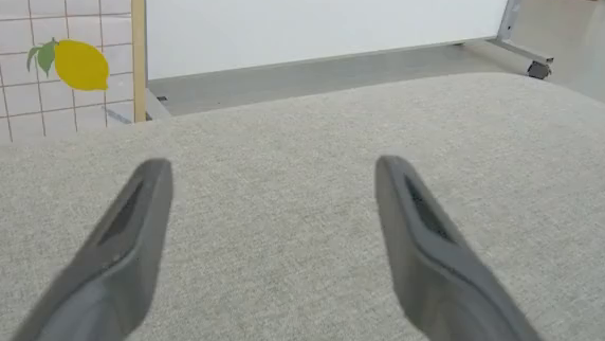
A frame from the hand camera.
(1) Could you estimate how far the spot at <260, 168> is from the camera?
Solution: 30.7 centimeters
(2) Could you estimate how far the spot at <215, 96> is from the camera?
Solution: 115.8 centimeters
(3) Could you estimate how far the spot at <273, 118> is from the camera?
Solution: 37.6 centimeters
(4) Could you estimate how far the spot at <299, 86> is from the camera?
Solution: 128.9 centimeters
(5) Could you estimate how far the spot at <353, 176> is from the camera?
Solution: 31.3 centimeters
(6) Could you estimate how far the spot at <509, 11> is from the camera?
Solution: 158.5 centimeters
